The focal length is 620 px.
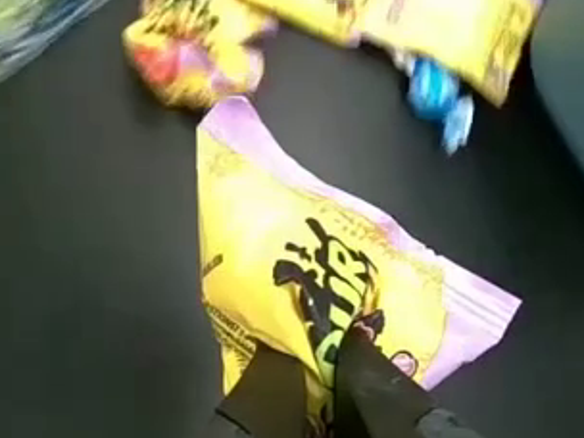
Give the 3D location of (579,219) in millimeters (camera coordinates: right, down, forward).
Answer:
(140, 1, 318)

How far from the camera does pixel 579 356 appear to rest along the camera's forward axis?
0.991 feet

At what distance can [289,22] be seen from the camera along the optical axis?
0.304 m

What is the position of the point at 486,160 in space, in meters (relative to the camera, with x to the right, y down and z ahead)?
(0.094, -0.028, 0.313)

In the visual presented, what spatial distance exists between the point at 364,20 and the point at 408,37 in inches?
0.87

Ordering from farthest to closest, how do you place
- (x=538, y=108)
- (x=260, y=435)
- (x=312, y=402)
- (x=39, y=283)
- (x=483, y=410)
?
(x=538, y=108) > (x=483, y=410) > (x=39, y=283) > (x=312, y=402) > (x=260, y=435)

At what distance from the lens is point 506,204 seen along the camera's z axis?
0.310m

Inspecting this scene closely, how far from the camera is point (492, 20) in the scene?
31.5 cm

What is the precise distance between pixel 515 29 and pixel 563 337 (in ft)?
0.494

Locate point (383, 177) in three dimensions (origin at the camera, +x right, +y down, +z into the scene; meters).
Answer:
(0.042, -0.019, 0.298)

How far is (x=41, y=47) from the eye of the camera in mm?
270

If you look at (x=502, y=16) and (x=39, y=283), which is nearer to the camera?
(x=39, y=283)

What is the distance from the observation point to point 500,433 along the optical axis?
0.285 m

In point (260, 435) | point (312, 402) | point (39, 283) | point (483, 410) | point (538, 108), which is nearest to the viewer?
point (260, 435)

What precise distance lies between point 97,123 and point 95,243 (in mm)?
54

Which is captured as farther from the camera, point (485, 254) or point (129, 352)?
point (485, 254)

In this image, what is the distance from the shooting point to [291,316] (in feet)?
0.310

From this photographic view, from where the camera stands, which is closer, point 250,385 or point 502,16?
point 250,385

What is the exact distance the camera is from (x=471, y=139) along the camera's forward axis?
31.4cm

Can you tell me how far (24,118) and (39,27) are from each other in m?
0.041

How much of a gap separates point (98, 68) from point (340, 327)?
0.729 feet

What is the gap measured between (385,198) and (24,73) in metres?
0.172

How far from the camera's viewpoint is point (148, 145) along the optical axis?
275 mm
